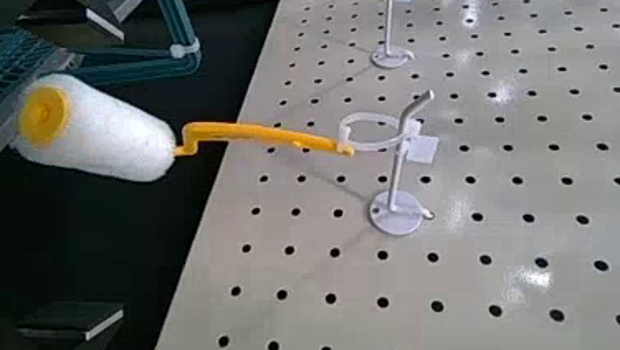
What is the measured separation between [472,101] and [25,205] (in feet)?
1.293

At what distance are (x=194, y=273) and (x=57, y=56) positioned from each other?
20.1cm

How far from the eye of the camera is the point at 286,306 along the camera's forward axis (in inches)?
8.04

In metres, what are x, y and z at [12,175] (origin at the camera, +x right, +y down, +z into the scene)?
(-0.288, 0.001, 0.333)

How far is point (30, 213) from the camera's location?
0.302 meters

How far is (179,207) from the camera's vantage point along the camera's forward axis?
28.7cm

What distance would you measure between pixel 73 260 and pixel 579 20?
484 millimetres

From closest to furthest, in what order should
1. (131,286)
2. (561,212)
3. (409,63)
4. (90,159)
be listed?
(90,159) → (561,212) → (131,286) → (409,63)

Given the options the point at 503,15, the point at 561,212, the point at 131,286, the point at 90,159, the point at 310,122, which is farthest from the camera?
the point at 503,15

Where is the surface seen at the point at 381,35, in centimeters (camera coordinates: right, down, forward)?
(7.2, -14.3, 36.7)

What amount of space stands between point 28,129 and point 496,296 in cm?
24.6

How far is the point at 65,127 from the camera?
155 millimetres

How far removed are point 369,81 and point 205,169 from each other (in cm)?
16.5

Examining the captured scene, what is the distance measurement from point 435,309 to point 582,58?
25.7cm

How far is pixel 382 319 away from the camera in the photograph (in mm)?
193

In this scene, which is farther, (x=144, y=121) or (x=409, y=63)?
(x=409, y=63)

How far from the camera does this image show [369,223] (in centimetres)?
23.1

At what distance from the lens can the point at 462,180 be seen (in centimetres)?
24.3

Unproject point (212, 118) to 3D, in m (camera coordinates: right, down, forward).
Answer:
(-0.097, -0.057, 0.353)

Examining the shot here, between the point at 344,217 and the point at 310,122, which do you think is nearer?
the point at 344,217

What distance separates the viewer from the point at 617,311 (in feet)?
0.597

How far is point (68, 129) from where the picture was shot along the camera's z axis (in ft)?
0.513

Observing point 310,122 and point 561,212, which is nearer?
point 561,212
